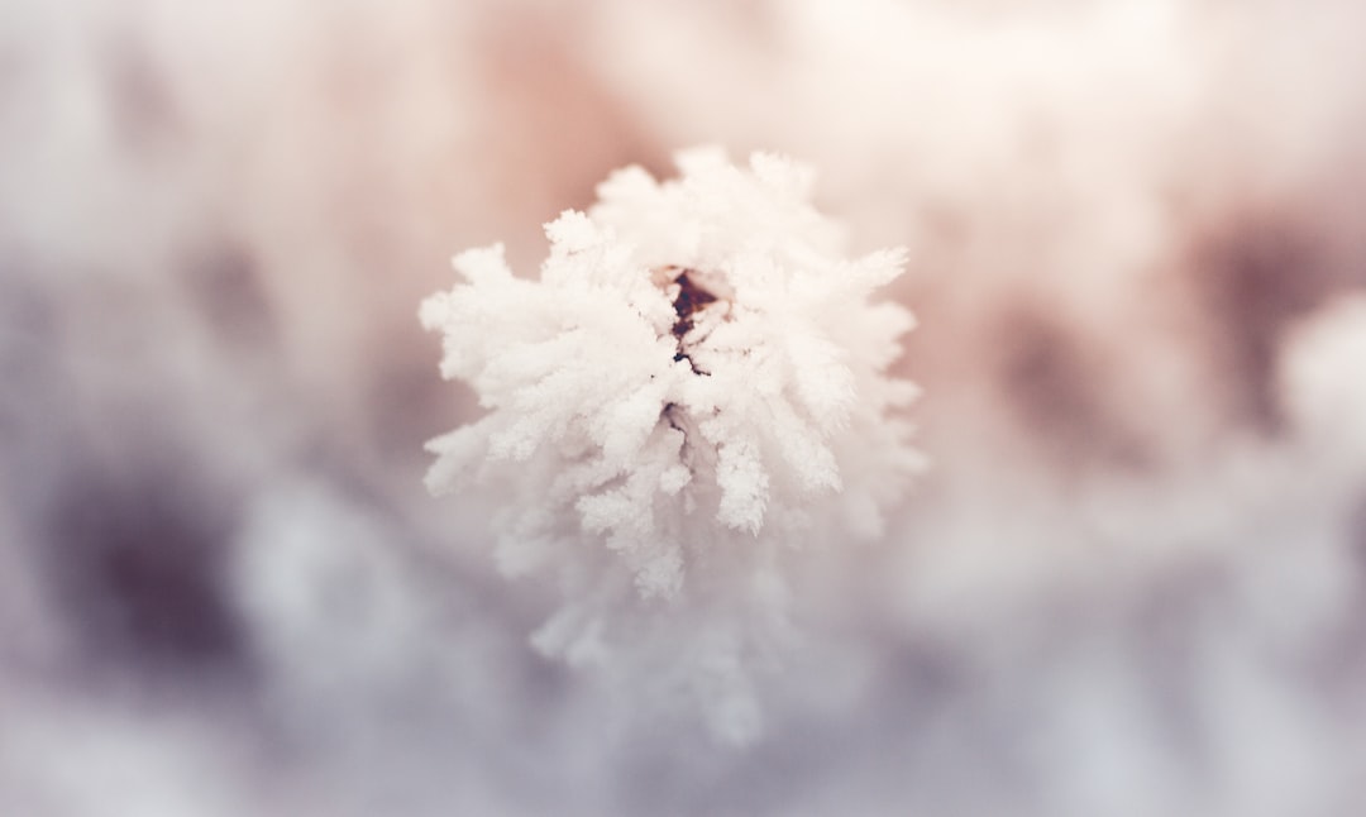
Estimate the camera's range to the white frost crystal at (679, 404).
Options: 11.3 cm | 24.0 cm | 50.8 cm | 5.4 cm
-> 5.4 cm
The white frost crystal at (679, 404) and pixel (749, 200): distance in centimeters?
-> 1.3 cm.
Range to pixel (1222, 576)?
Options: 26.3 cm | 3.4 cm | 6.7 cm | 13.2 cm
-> 6.7 cm
